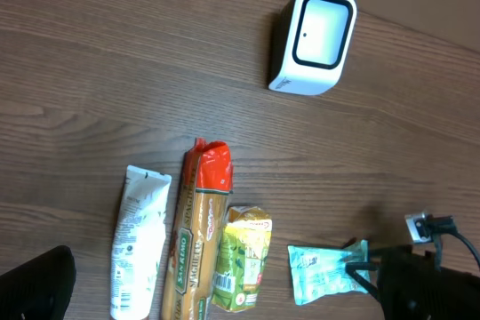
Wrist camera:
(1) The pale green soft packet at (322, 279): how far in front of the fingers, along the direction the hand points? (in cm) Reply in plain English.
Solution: The forward distance from the fingertips along the gripper's pointing direction to the pale green soft packet at (322, 279) is 24 cm.
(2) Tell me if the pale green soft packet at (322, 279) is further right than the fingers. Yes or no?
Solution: yes
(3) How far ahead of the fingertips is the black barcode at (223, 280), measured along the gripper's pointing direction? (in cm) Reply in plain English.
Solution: The forward distance from the fingertips along the gripper's pointing direction to the black barcode at (223, 280) is 20 cm.
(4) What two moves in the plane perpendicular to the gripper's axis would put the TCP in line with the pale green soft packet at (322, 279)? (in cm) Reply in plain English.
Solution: The alignment correction needed for the pale green soft packet at (322, 279) in the gripper frame is 15 cm right and 28 cm down.
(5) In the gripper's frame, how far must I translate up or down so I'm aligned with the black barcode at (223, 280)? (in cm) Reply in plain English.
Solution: The up/down offset of the black barcode at (223, 280) from the tool axis, in the gripper frame, is 23 cm down.
